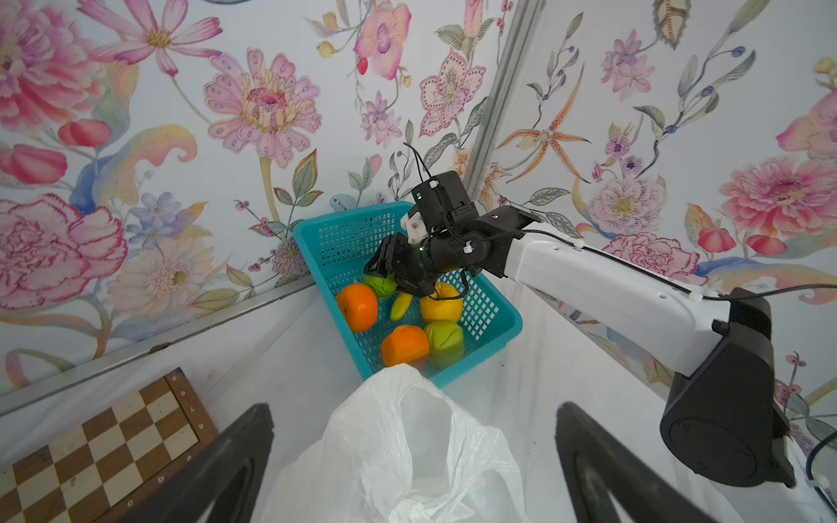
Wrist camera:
Input: To get the yellow apple at 441,303 over to the brown-and-cream wooden chessboard at 104,449, would it have to move closer to the camera or farther from the camera?
(A) closer
(B) farther
Output: (A)
Input: The yellow apple at 441,303 to the right of the gripper?
(A) No
(B) Yes
Output: (B)
Input: which direction does the yellow apple at 441,303 need to be dragged to reach the brown-and-cream wooden chessboard at 104,449, right or left?
(A) right
(B) left
Output: (B)
